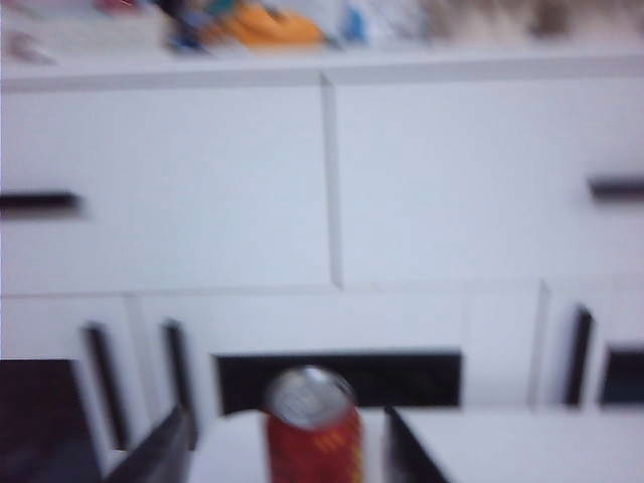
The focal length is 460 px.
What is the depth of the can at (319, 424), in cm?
28.8
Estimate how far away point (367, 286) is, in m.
0.44
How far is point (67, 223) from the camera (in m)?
0.42
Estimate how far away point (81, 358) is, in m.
0.47
